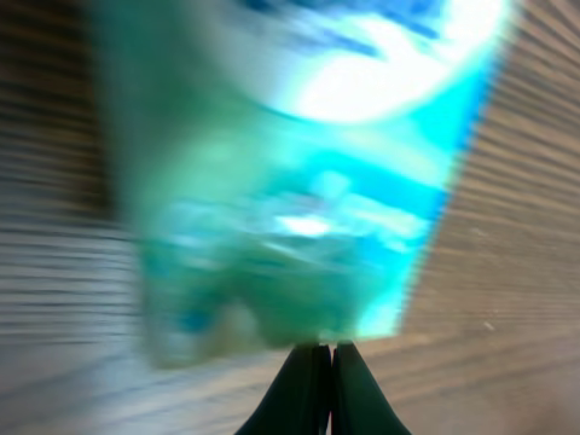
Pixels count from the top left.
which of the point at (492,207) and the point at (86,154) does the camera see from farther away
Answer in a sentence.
The point at (492,207) sits farther back.
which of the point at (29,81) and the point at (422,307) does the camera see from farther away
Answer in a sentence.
The point at (422,307) sits farther back.
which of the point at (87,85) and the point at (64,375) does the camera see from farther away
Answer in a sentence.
The point at (64,375) sits farther back.
